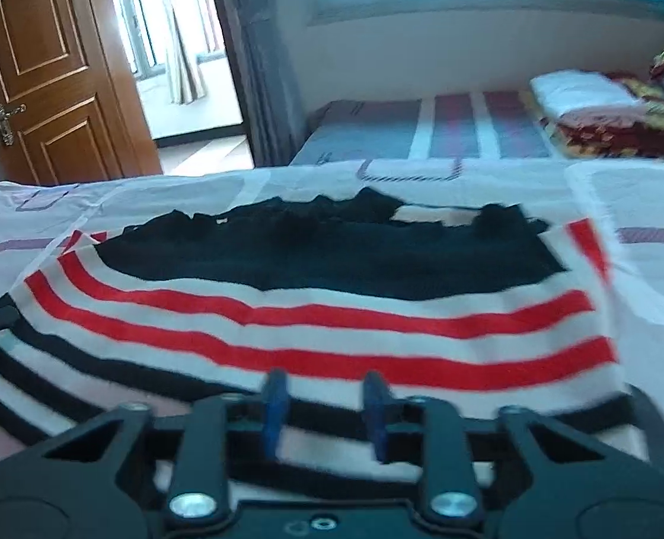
Input: At what distance from the camera does the spot at (x=179, y=247) appear, in meters?
Output: 0.35 m.
Input: Estimate the distance from the camera to the small knitted sweater located at (x=312, y=311). Measure in meters.
Output: 0.26 m.
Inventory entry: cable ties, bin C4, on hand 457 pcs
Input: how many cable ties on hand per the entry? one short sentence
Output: There are 457 pcs of cable ties on hand.
Input: distance from camera to the spot at (x=384, y=25), in meters?
Output: 1.60 m.
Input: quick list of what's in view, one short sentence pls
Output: A striped garment on a light patterned cover, a black gripper, a wooden door, a curtain, and a striped bed with folded bedding on it.
Input: Work out how far the wooden door located at (x=40, y=50) is from the camera's viewpoint. Measure in meters.
Output: 1.50 m.
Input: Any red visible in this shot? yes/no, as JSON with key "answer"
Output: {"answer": "yes"}
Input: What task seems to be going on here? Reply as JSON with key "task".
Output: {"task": "handling a garment laid out on a bed, probably to fold it"}
